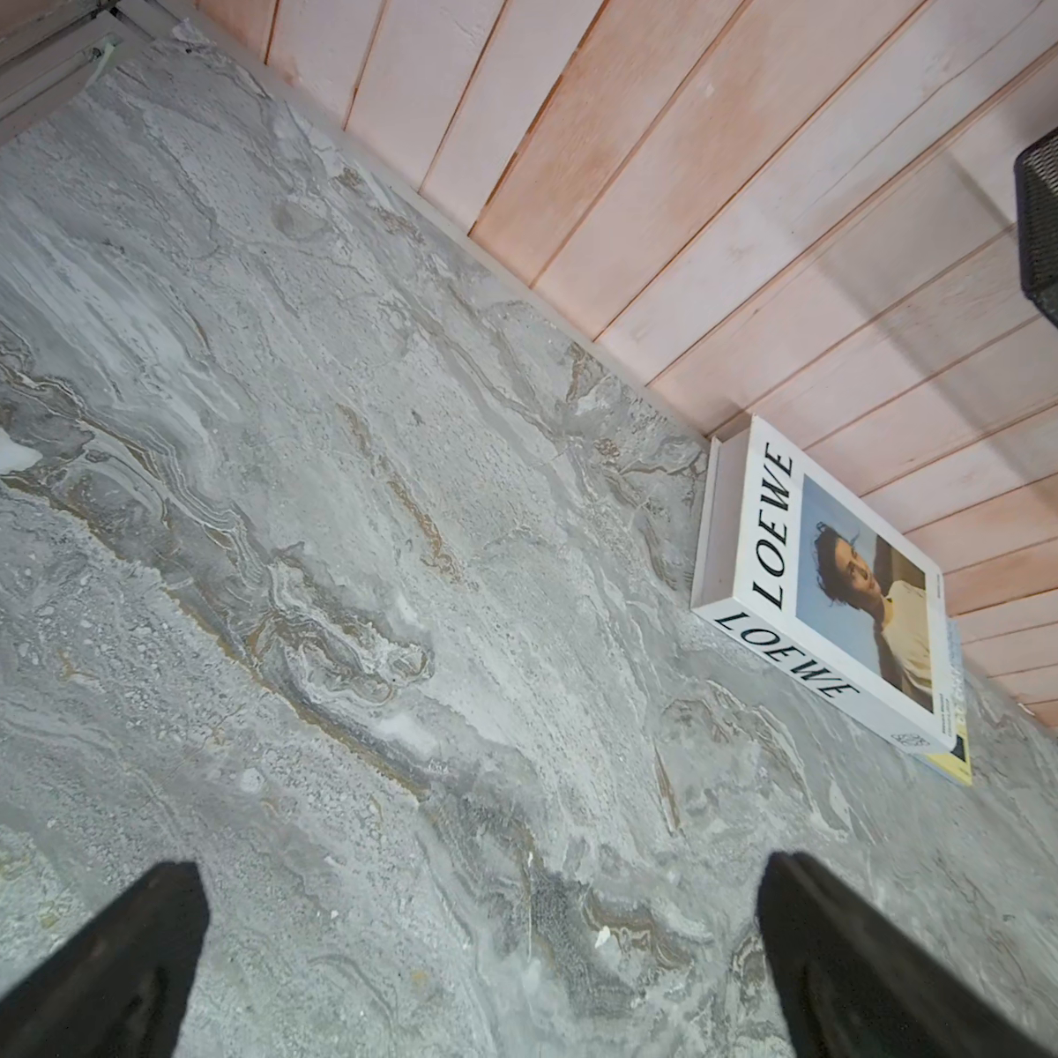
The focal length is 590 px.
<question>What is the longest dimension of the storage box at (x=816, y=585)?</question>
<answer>0.279 m</answer>
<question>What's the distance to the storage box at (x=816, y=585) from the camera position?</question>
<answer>0.465 m</answer>
